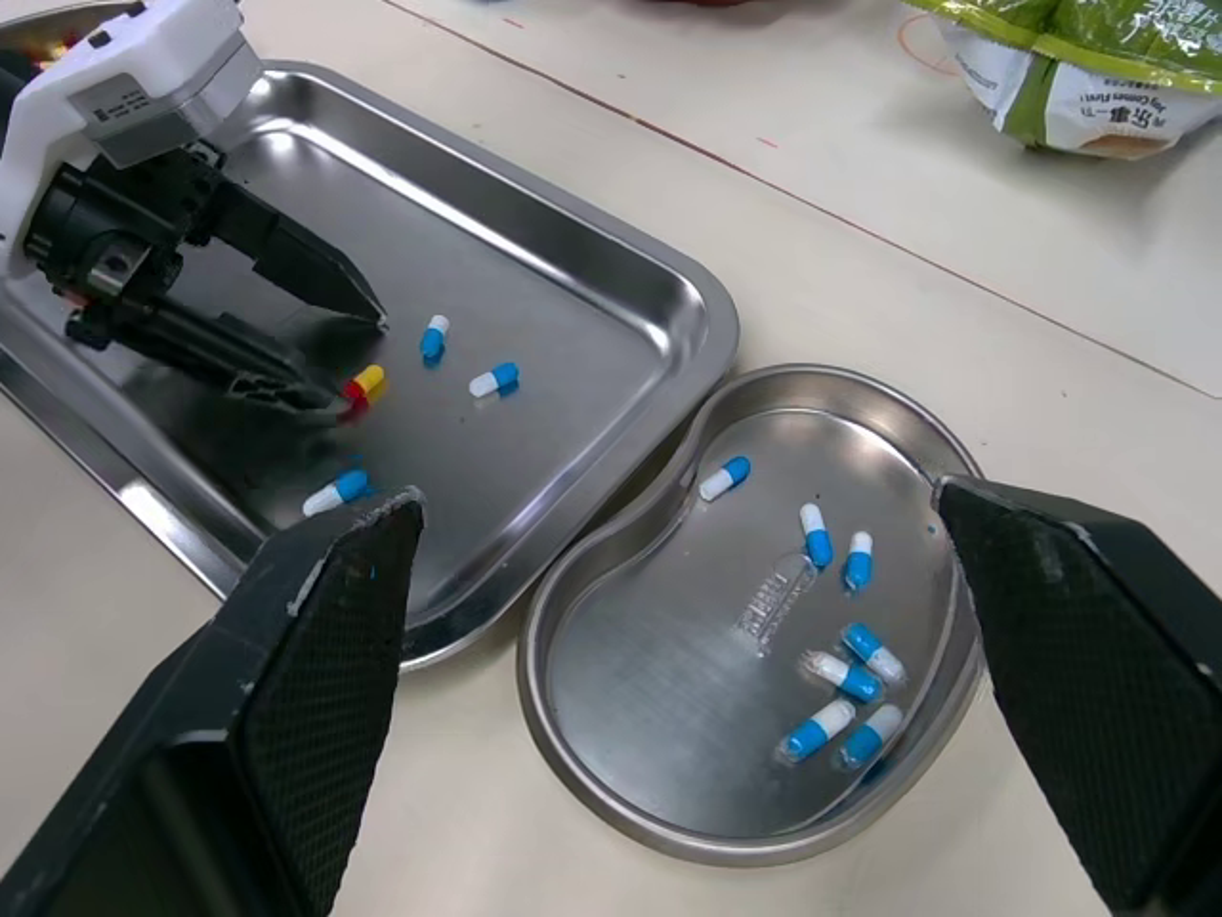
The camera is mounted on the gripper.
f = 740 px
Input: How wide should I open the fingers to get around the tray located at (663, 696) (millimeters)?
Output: 112 mm
